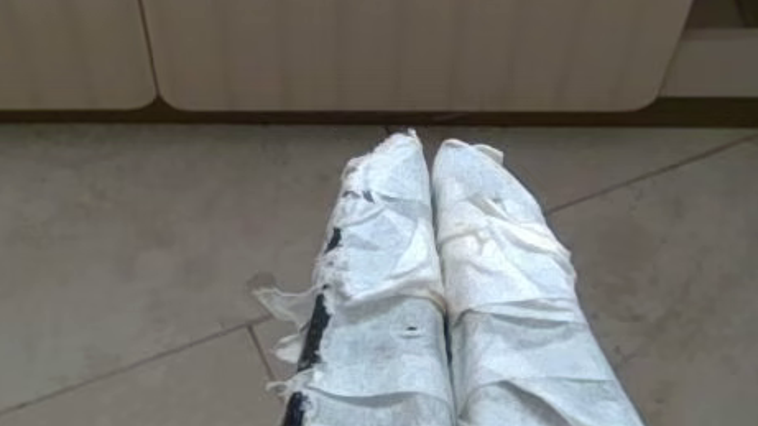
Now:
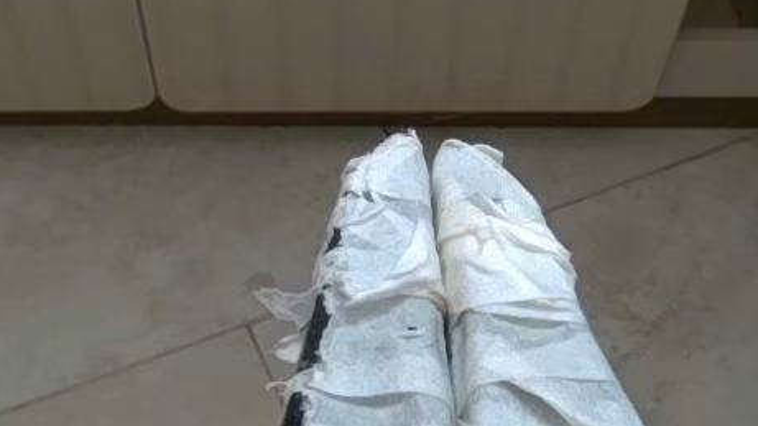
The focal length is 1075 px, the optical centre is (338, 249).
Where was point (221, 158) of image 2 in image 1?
[222, 157]
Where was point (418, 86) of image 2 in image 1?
[419, 86]
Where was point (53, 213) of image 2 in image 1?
[54, 212]
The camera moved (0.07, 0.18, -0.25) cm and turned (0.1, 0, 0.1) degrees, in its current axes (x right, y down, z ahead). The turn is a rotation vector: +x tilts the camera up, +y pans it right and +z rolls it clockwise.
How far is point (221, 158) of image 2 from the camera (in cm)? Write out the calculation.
In image 1: (222, 157)
Lens distortion: small
Without the rotation = (222, 157) rotated by (-0.1, 0, -0.1) degrees = (222, 159)
Shift in x = 222 - 221 = 1 px, too small to triangulate
Depth by eye ~ 98.3 cm
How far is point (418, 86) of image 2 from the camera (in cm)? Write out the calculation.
In image 1: (419, 86)
Lens distortion: small
Without the rotation = (419, 86) rotated by (-0.1, 0, -0.1) degrees = (419, 88)
Shift in y = 88 - 86 = 2 px, too small to triangulate
Depth by eye ~ 92.3 cm
